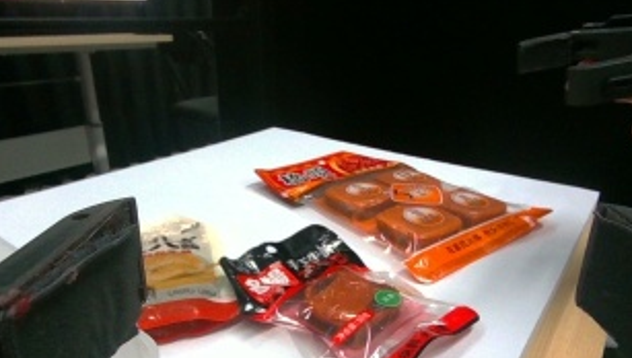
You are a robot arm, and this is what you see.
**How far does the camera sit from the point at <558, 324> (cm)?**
Looks like 32.1 cm.

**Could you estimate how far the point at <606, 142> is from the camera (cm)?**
It's about 96.5 cm away.

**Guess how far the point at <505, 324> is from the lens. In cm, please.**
Close to 29.0 cm.

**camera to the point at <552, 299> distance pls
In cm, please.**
That's 32.7 cm.

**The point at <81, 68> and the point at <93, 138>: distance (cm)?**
roughly 26.7 cm

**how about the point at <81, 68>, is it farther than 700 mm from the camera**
yes

